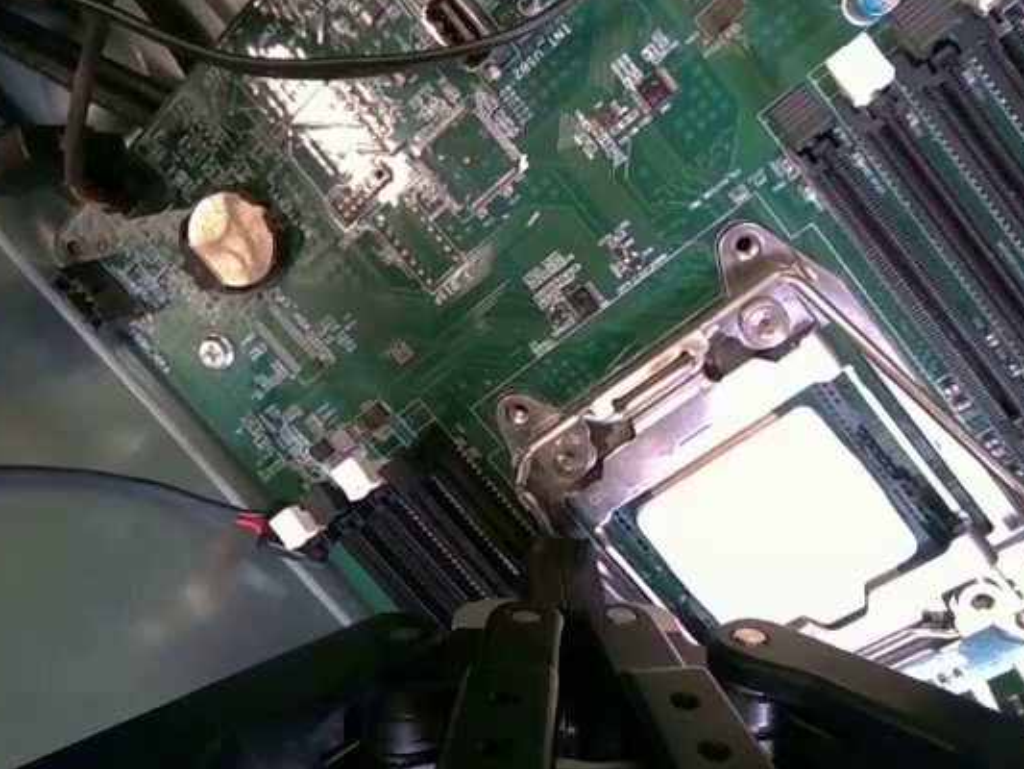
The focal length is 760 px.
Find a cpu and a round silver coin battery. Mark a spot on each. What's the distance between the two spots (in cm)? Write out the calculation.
Cpu: pixel (777, 516), depth: about 14.8 cm
Round silver coin battery: pixel (235, 237), depth: about 15.8 cm
Gap across the image: about 12.3 cm
Depth gap = 15.8 - 14.8 = 1.0 cm
Straight-line distance = sqrt(gap across the image^2 + depth gap^2) = sqrt(12.3^2 + 1.0^2) = 12.3 cm
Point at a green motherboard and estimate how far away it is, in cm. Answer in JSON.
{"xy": [460, 160], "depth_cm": 14.8}
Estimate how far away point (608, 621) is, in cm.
11.1
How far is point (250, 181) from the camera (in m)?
0.159
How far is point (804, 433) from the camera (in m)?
0.142
